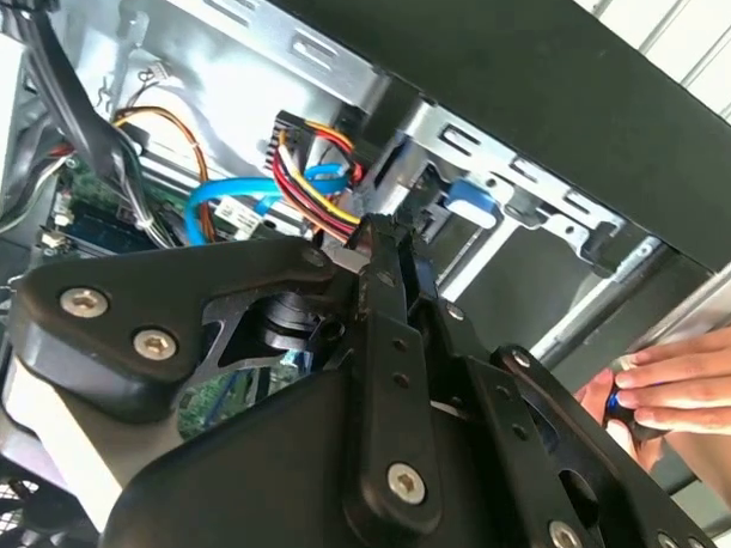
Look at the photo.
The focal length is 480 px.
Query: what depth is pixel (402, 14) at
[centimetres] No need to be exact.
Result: 11
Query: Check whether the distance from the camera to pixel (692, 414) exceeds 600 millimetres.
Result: No.
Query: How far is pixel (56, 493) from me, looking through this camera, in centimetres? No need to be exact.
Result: 33
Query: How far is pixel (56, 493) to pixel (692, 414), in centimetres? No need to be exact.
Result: 49
